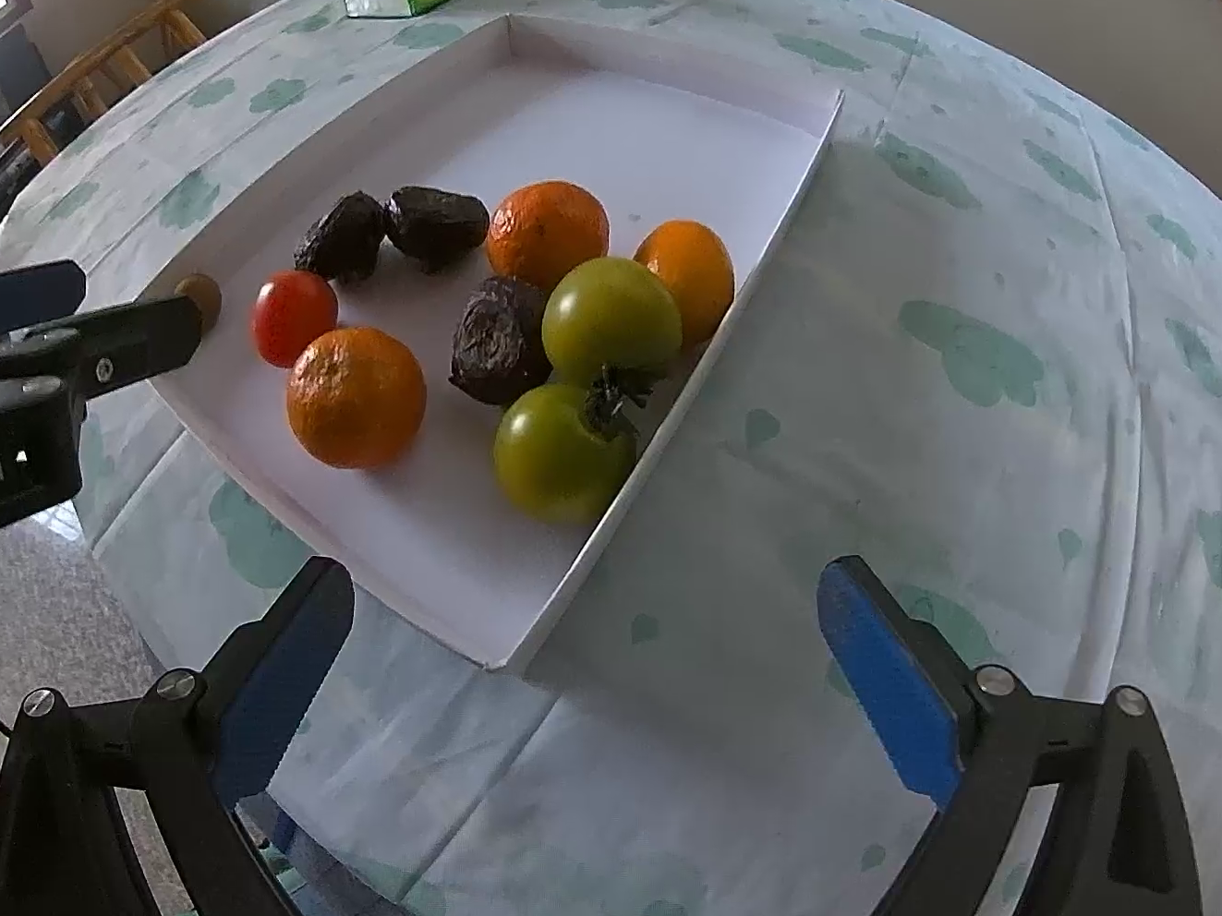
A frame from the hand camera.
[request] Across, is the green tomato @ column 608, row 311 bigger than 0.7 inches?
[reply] Yes.
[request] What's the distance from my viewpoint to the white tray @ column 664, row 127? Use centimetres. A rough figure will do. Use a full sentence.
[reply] Along the camera's viewing axis, the white tray @ column 664, row 127 is 26 centimetres out.
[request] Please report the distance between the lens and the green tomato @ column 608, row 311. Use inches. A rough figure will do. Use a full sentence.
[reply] The green tomato @ column 608, row 311 appears at a camera distance of 5 inches.
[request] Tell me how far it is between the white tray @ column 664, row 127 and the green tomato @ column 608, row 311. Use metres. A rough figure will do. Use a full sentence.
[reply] Taking depth into account, the white tray @ column 664, row 127 and the green tomato @ column 608, row 311 are 0.17 metres apart.
